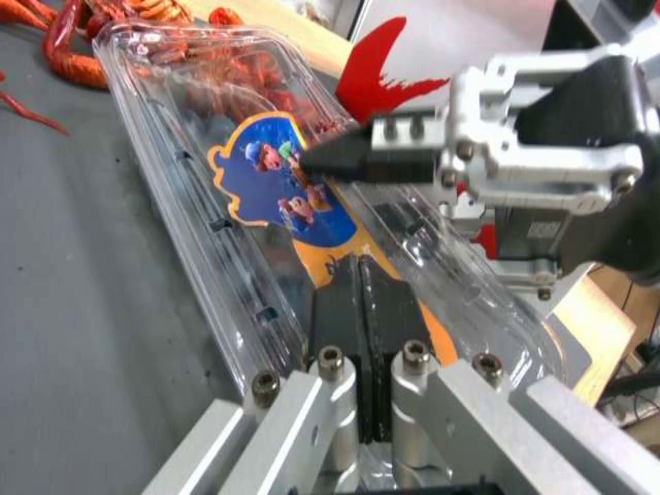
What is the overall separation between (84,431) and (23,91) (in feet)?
0.455

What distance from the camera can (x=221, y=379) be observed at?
0.133 metres

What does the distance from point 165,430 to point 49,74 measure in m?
0.164

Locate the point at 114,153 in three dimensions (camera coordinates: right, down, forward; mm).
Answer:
(-106, -36, 163)

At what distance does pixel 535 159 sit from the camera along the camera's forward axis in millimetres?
105

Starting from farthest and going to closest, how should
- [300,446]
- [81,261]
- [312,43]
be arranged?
[312,43], [81,261], [300,446]

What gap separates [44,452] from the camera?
0.283 feet

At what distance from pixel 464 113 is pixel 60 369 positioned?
14.3cm

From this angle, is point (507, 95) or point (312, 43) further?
point (312, 43)

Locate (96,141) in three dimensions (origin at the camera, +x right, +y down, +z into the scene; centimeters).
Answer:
(-11.4, -4.0, 16.2)

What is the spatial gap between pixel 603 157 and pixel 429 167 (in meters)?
0.054

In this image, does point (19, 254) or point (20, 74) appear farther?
point (20, 74)

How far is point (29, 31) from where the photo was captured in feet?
0.607

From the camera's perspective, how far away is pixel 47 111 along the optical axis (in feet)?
0.516

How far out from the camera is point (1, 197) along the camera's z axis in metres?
0.121

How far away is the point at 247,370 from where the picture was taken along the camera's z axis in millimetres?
132

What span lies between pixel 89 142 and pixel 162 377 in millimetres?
104

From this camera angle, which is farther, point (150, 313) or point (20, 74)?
point (20, 74)

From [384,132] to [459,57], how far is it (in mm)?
204

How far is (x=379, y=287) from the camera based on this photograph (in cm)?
12.2

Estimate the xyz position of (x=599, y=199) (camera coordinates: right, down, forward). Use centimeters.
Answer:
(8.7, -1.3, 10.7)

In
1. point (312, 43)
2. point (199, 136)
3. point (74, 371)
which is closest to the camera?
point (74, 371)

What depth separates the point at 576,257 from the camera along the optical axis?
152mm
